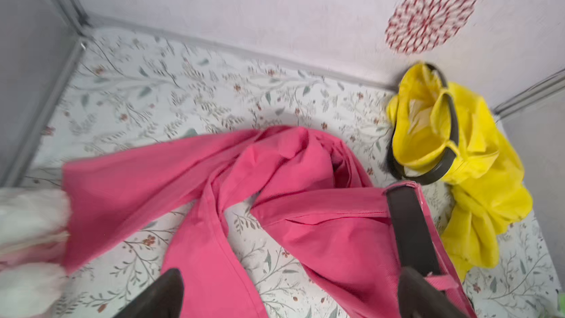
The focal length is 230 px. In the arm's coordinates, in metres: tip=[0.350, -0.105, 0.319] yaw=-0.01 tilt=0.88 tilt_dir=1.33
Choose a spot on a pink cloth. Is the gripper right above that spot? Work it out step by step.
Pink cloth: at (319, 207)
Where the gripper would land: (244, 257)
Error right in the picture ≈ 0.082 m
Error up in the picture ≈ 0.058 m
Picture right, in the arm's axes = (cos(yaw), sin(yaw)) = (cos(-0.01), sin(-0.01)) = (1.000, -0.010)
Picture up, in the arm's axes = (-sin(yaw), cos(yaw)) = (0.010, 1.000)
Move = error right × picture right + error up × picture up = 0.082 × (1.000, -0.010) + 0.058 × (0.010, 1.000) = (0.083, 0.057) m
New position = tip + move = (0.350, -0.105) + (0.083, 0.057) = (0.433, -0.048) m
Length of the move = √(0.083² + 0.057²) = 0.101 m
Lined up (within 0.02 m)? 0.101 ≥ 0.02, so no
